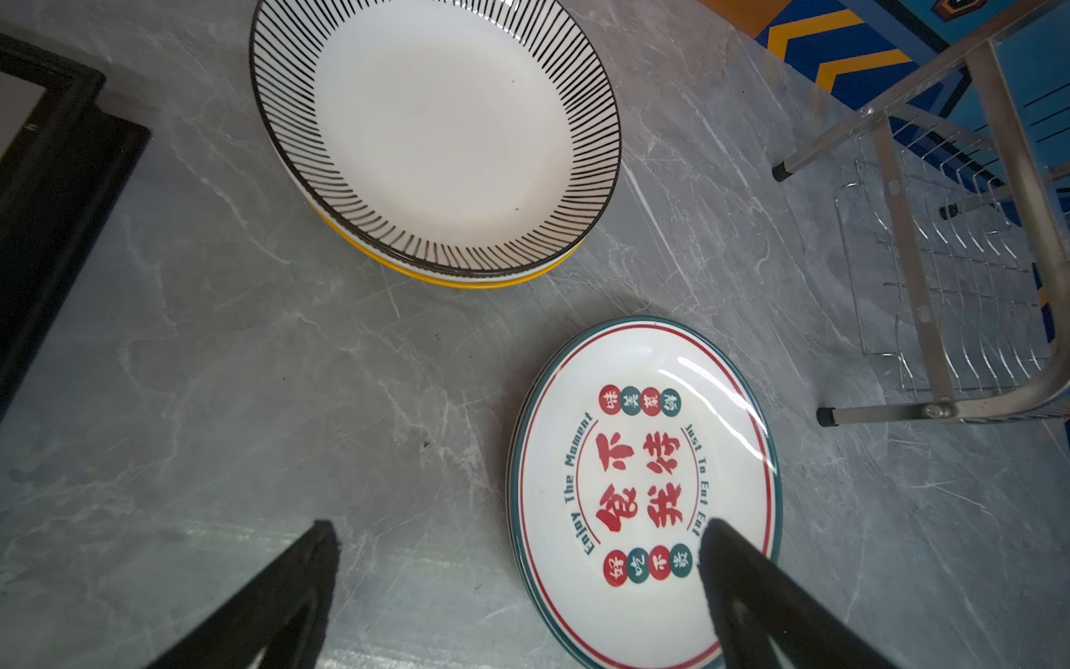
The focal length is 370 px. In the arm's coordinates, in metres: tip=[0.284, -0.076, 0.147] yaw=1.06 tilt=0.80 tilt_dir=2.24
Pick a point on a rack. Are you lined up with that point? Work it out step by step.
Rack: pixel (914, 277)
Where the gripper would land if lowered straight down: (439, 481)
Error right in the picture ≈ 0.332 m
Error up in the picture ≈ 0.131 m
Picture right, in the arm's axes = (cos(yaw), sin(yaw)) = (cos(1.06), sin(1.06)) = (0.489, 0.872)
Picture up, in the arm's axes = (-sin(yaw), cos(yaw)) = (-0.872, 0.489)
Move = error right × picture right + error up × picture up = 0.332 × (0.489, 0.872) + 0.131 × (-0.872, 0.489) = (0.048, 0.354) m
Goal = tip + move = (0.284, -0.076) + (0.048, 0.354) = (0.332, 0.278) m
Length of the move = √(0.048² + 0.354²) = 0.357 m
Lined up (within 0.02 m)? 0.357 ≥ 0.02, so no
